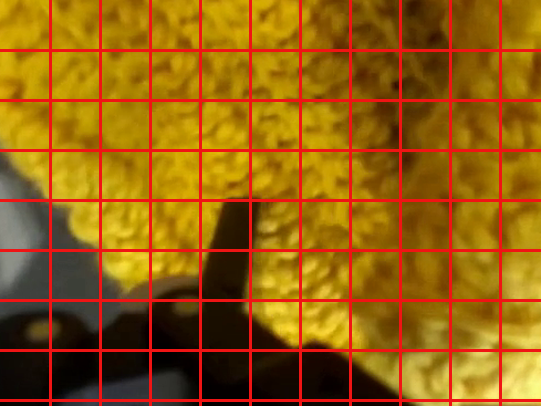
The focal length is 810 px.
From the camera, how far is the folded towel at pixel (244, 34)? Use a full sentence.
The folded towel at pixel (244, 34) has a depth from the camera of 5.9 inches.
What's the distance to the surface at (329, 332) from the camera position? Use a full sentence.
Along the camera's viewing axis, the surface at (329, 332) is 6.4 inches out.
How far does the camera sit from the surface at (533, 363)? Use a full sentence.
In camera coordinates, the surface at (533, 363) has a depth of 5.6 inches.
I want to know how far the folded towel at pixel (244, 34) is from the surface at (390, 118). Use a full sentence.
The distance of the folded towel at pixel (244, 34) from the surface at (390, 118) is about 1.3 inches.
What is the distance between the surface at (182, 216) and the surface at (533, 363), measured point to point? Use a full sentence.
The real-world distance between the surface at (182, 216) and the surface at (533, 363) is approximately 2.8 inches.
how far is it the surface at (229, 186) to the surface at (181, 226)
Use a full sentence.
Between the surface at (229, 186) and the surface at (181, 226), the distance is 0.5 inches.
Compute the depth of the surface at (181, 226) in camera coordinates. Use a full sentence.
The distance between the camera and the surface at (181, 226) comes out to 6.3 inches.
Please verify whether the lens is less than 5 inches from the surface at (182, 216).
nope
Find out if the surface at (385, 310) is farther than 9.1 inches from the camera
nope
